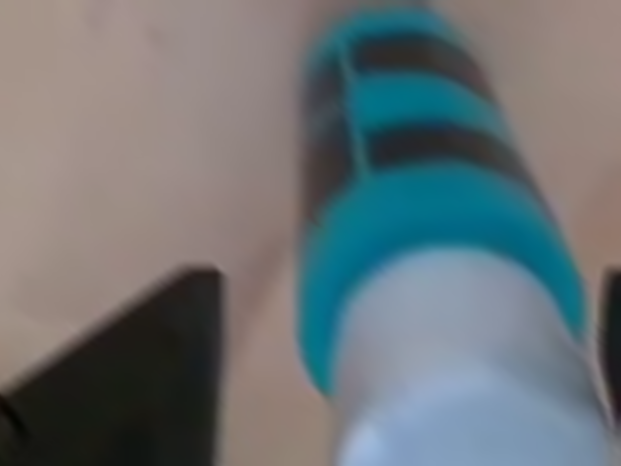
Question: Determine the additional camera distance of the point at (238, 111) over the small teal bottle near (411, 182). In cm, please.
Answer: 6.2 cm.

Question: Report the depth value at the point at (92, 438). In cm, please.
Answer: 7.2 cm.

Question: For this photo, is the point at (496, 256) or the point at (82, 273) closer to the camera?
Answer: The point at (496, 256).

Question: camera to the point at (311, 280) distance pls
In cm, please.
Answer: 12.9 cm.

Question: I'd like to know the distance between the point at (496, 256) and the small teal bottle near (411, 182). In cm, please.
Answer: 1.5 cm.

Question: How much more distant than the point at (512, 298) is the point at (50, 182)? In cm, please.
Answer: 8.2 cm.

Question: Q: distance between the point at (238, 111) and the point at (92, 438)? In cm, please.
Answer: 12.5 cm.

